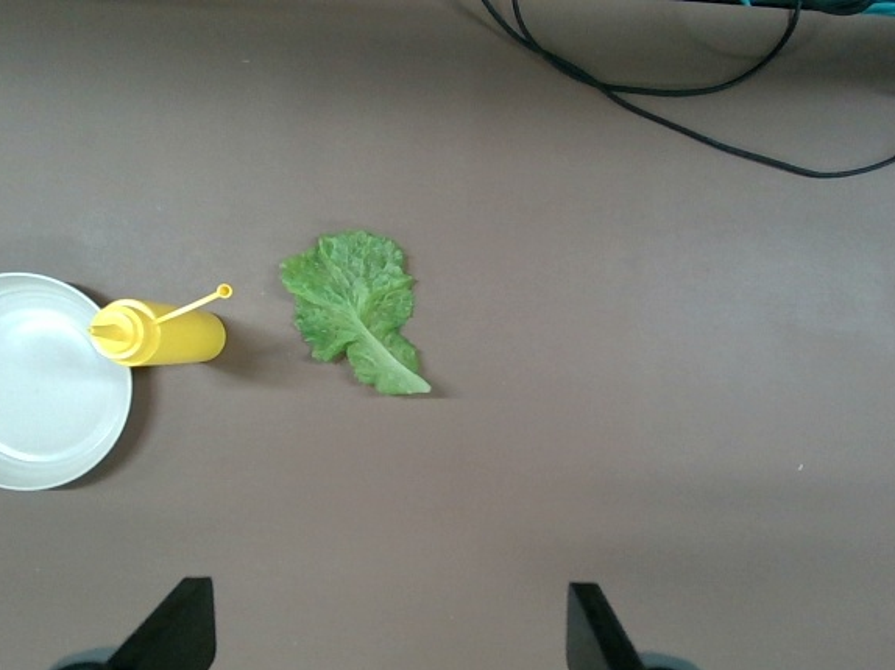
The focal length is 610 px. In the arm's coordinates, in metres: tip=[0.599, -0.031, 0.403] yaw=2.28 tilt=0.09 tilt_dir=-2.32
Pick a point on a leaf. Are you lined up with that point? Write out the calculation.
Leaf: at (353, 309)
Going straight down, the gripper lands at: (425, 429)
Gap right in the image ≈ -0.062 m
Gap up in the image ≈ 0.112 m
Image right, in the arm's axes = (cos(yaw), sin(yaw)) = (cos(2.28), sin(2.28)) = (-0.651, 0.759)
Image up, in the arm's axes = (-sin(yaw), cos(yaw)) = (-0.759, -0.651)
Move = gap right × image right + gap up × image up = -0.062 × (-0.651, 0.759) + 0.112 × (-0.759, -0.651) = (-0.045, -0.120) m
Target = tip + move = (0.599, -0.031) + (-0.045, -0.120) = (0.554, -0.151) m
Length of the move = √((-0.045)² + (-0.120)²) = 0.128 m
Lined up (within 0.02 m)? 0.128 ≥ 0.02, so no
